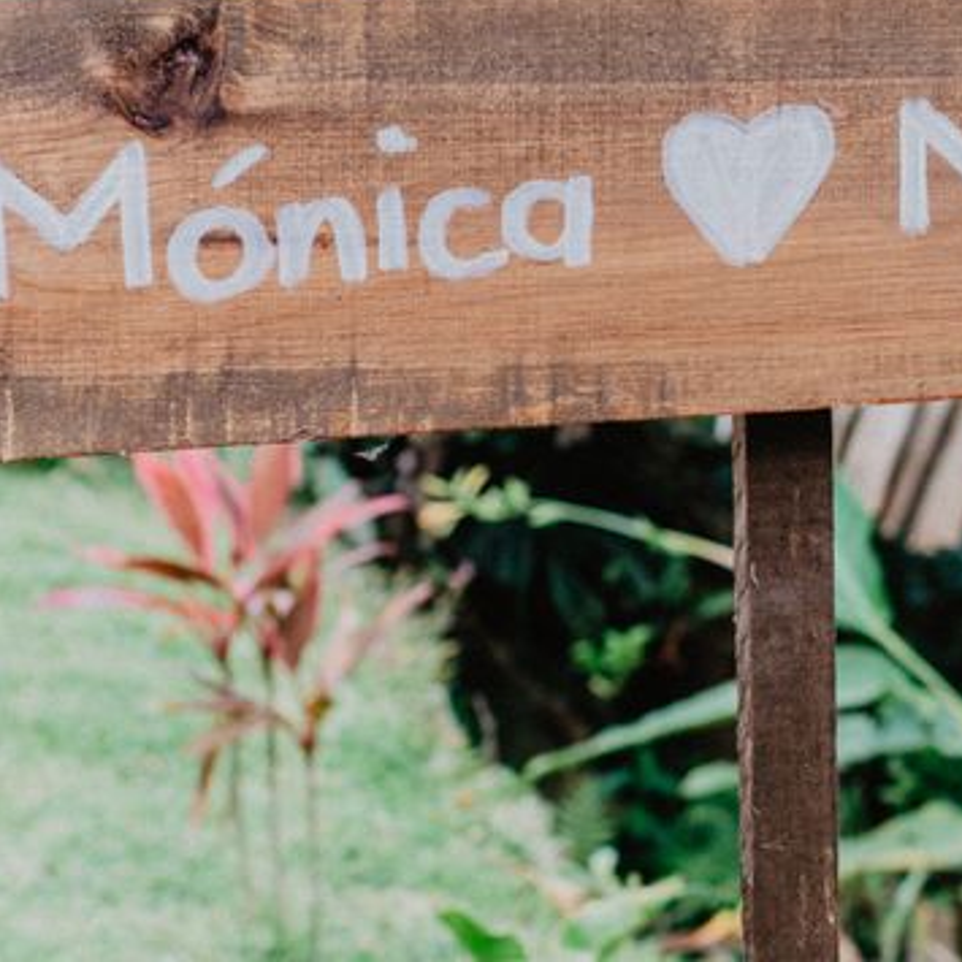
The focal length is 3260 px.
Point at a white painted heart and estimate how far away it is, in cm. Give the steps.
Position in the image: (749, 174)
Edges: (681, 207), (833, 131)
Span in the image = sqrt((833 - 681)^2 + (207 - 131)^2) = 170 px
True span ≈ 6.9 cm
Distance from the camera = focal length * true span / span in the image = 3260 * 6.9 / 170 = 132.3 cm
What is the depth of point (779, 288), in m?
1.341
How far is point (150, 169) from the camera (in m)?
1.290
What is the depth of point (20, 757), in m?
2.428
